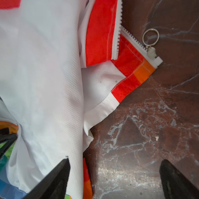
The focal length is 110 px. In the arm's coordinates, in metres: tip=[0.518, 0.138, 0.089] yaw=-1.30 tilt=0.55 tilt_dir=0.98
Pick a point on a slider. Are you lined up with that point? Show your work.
Slider: pixel (151, 52)
Going straight down, the gripper lands at: (131, 133)
Offset right in the image ≈ 0.026 m
Offset up in the image ≈ 0.105 m
Image right, in the arm's axes = (cos(yaw), sin(yaw)) = (cos(-1.30), sin(-1.30)) = (0.267, -0.964)
Image up, in the arm's axes = (-sin(yaw), cos(yaw)) = (0.964, 0.267)
Move = offset right * image right + offset up * image up = 0.026 * (0.267, -0.964) + 0.105 * (0.964, 0.267) = (0.108, 0.003) m
New position = tip + move = (0.518, 0.138) + (0.108, 0.003) = (0.626, 0.141) m
Distance to move = sqrt(0.108^2 + 0.003^2) = 0.108 m
Lined up (within 0.02 m)? 0.108 >= 0.02, so no
